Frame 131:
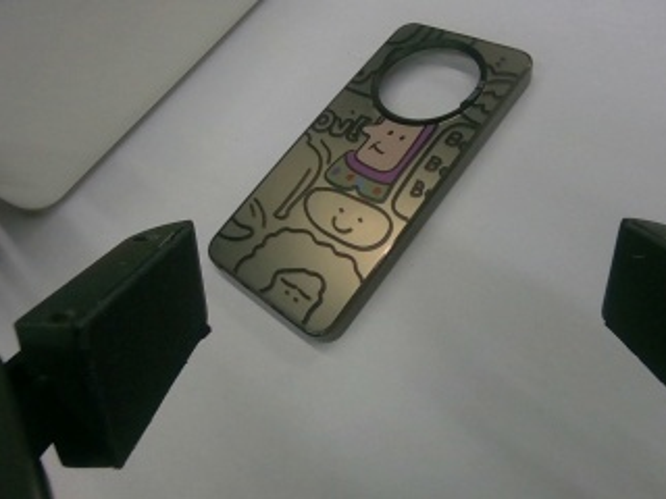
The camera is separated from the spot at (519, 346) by six inches.
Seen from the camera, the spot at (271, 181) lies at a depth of nine inches.
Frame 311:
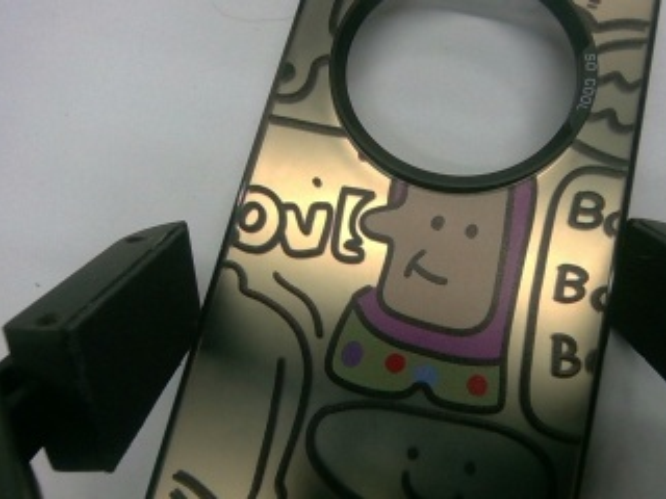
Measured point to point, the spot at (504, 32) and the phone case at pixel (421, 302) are three inches apart.
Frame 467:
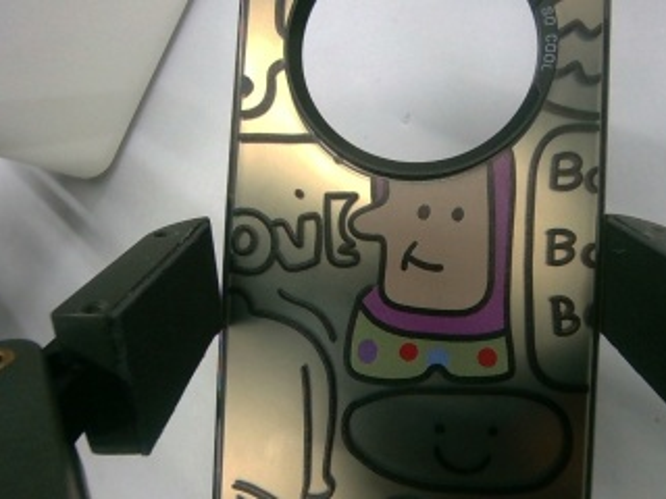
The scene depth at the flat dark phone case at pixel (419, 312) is three inches.
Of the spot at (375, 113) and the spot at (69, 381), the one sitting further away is the spot at (375, 113).
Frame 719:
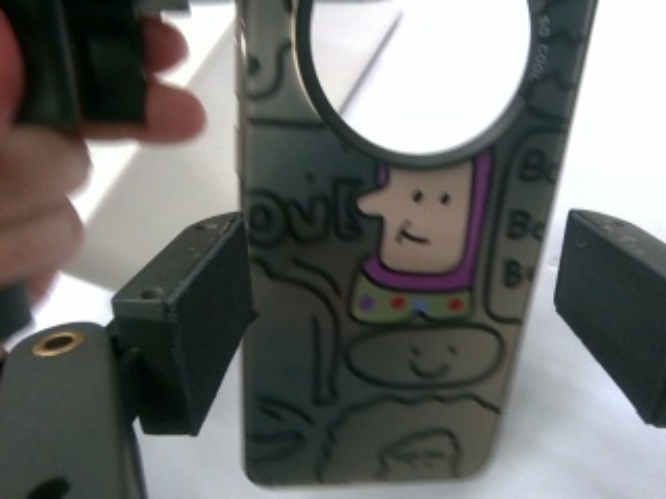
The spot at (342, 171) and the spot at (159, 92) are two inches apart.
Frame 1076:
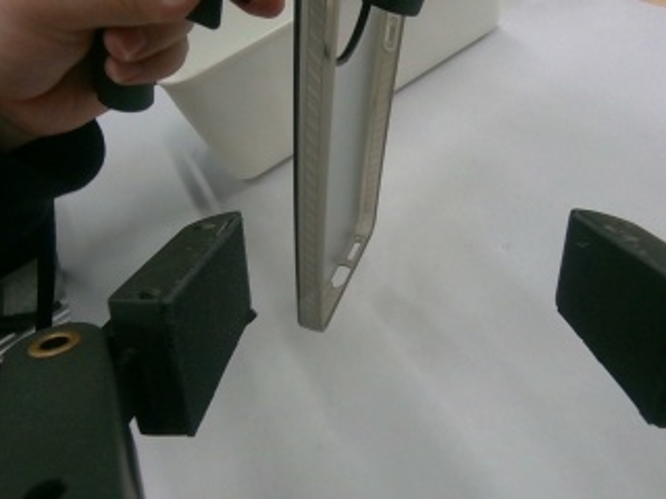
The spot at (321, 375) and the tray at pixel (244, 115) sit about seven inches from each other.
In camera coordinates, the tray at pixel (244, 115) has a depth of twelve inches.
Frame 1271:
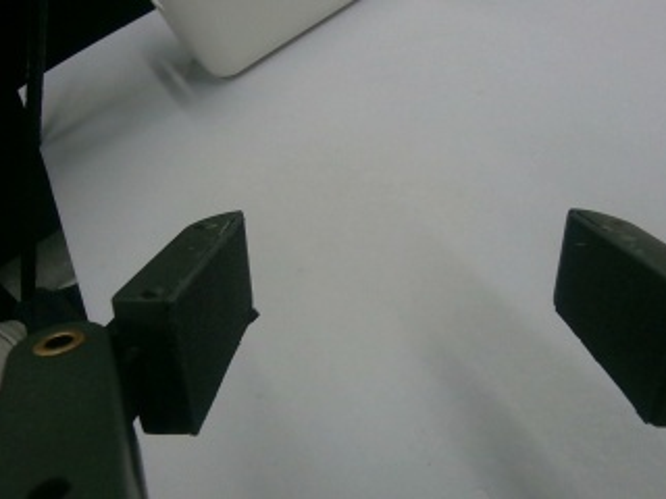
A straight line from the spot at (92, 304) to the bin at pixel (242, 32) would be eight inches long.
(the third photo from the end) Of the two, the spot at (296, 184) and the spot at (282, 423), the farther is the spot at (282, 423).
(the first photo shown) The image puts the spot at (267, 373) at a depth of seven inches.
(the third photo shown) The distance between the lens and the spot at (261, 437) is three inches.
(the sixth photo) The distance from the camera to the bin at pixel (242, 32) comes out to thirteen inches.
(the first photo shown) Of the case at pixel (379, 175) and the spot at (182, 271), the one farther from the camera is the case at pixel (379, 175).
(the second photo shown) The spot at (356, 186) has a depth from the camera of four inches.
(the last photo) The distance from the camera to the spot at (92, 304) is ten inches.
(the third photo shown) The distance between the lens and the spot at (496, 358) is three inches.
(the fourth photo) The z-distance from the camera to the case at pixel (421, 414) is five inches.
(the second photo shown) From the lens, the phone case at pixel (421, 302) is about three inches away.
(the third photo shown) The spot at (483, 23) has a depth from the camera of seven inches.
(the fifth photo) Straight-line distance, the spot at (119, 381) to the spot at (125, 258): twelve inches.
